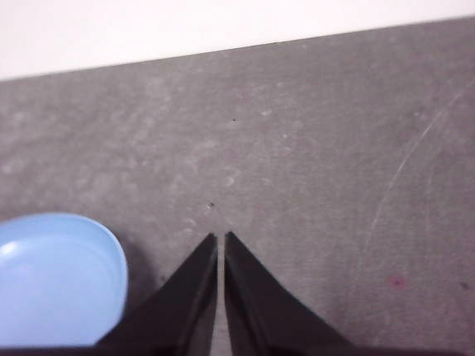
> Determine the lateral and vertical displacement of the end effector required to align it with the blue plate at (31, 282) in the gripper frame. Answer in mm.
left by 146, down by 124
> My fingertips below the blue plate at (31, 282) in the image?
no
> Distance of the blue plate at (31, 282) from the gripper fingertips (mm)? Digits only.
233
